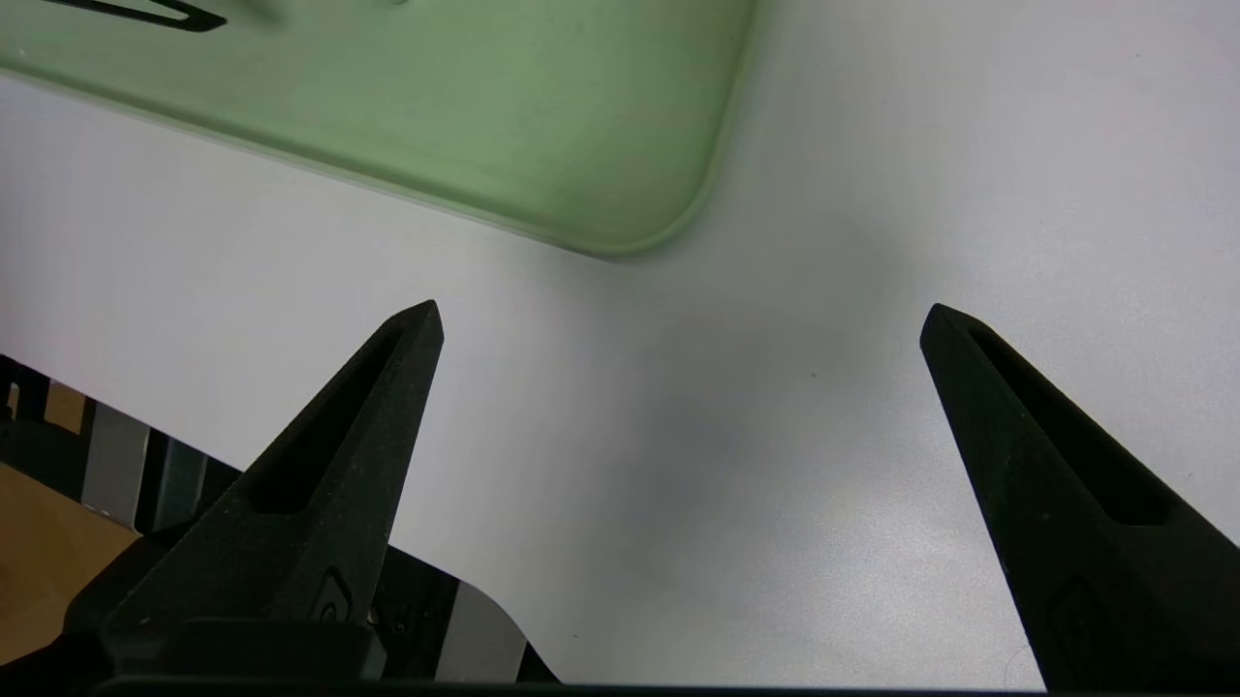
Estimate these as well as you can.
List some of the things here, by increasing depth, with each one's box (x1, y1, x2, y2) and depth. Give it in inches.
1. black plastic object: [921, 305, 1240, 693], 2.5 in
2. green plastic tray: [0, 0, 760, 254], 8.5 in
3. black plastic object: [368, 547, 459, 681], 15.1 in
4. black plastic object: [133, 429, 210, 534], 17.5 in
5. black plastic object: [0, 356, 95, 500], 18.9 in

